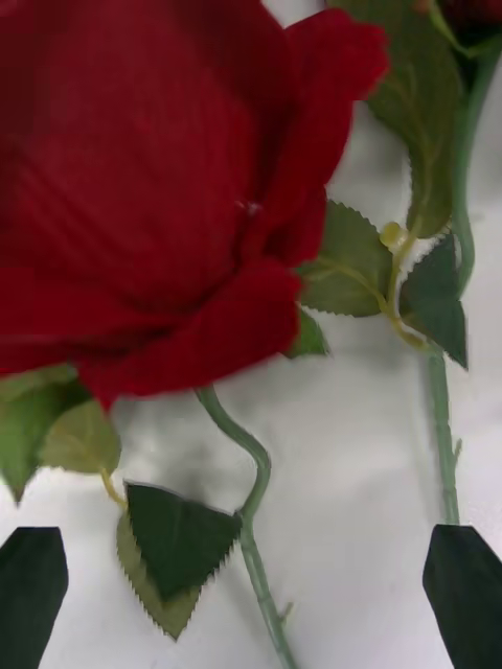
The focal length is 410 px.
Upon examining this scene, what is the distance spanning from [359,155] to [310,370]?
71 mm

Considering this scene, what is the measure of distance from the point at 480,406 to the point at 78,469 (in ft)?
0.512

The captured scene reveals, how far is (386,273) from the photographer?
12.9cm

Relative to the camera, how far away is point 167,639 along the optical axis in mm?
162

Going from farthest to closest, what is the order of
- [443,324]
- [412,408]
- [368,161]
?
[412,408] > [368,161] > [443,324]

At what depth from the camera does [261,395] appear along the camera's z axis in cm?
14.1

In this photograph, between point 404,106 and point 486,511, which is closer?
point 404,106

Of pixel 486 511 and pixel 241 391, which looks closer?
pixel 241 391

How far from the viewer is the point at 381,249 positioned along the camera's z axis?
0.415 ft

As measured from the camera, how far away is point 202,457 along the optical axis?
0.141 m

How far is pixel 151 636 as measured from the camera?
0.159 metres

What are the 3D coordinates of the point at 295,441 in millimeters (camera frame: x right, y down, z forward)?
(17, 39, 150)

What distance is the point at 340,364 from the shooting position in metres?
0.145

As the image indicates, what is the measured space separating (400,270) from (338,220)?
2.6 centimetres

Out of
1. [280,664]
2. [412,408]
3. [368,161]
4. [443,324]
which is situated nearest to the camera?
[443,324]

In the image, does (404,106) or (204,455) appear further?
(204,455)

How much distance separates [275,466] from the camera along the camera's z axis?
15.1cm

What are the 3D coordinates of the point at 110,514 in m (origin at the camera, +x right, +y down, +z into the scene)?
(-0.047, 0.061, 0.138)

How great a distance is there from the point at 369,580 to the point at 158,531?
0.455ft

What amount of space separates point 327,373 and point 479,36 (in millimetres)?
99

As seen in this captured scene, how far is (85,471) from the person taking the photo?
0.419 ft

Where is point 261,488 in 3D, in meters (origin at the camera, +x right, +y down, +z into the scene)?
(0.005, 0.055, 0.148)
